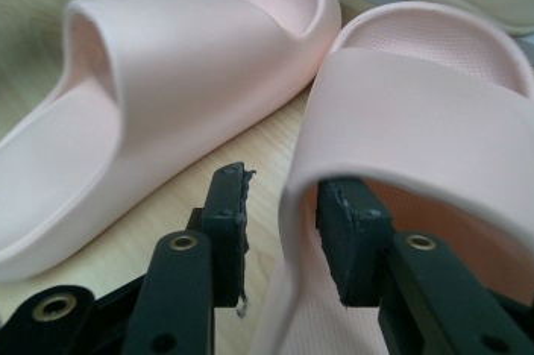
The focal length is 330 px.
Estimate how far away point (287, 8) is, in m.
0.195
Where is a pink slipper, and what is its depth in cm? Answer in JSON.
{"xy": [188, 61], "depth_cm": 14.8}
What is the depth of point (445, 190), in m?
0.076
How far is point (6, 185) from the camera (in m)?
0.184
